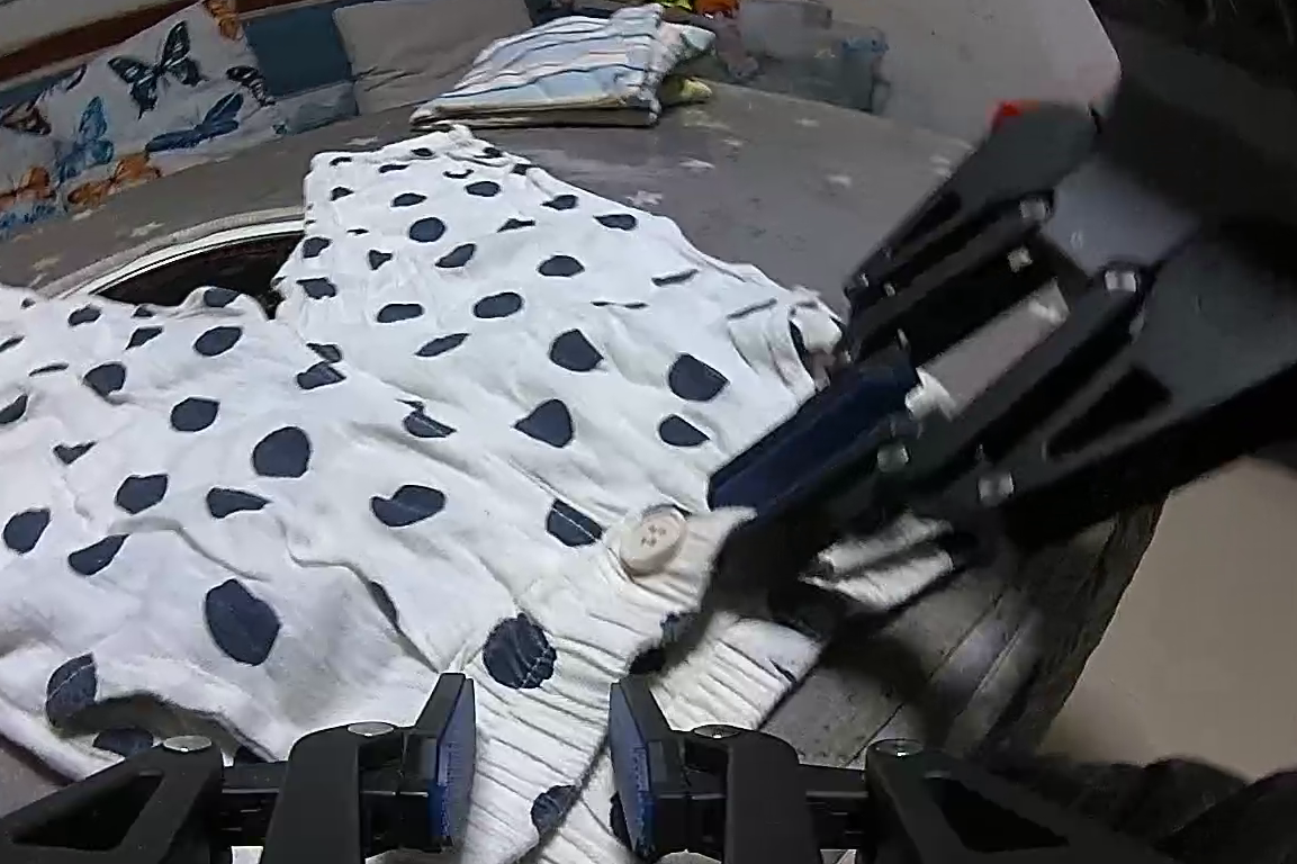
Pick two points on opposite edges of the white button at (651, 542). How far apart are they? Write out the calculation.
Real span: about 1.8 cm
Edges: (624, 566), (683, 515)
Span in pixels = sqrt((683 - 624)^2 + (566 - 515)^2) = 78 px
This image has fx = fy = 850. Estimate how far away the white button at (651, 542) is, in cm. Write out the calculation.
Distance from the camera = focal length * real span / span in pixels = 850 * 1.8 / 78 = 19.6 cm
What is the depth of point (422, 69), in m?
2.086
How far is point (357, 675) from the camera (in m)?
0.172
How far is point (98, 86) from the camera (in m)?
1.620
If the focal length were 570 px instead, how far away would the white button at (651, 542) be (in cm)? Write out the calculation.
Distance from the camera = focal length * real span / span in pixels = 570 * 1.8 / 78 = 13.2 cm
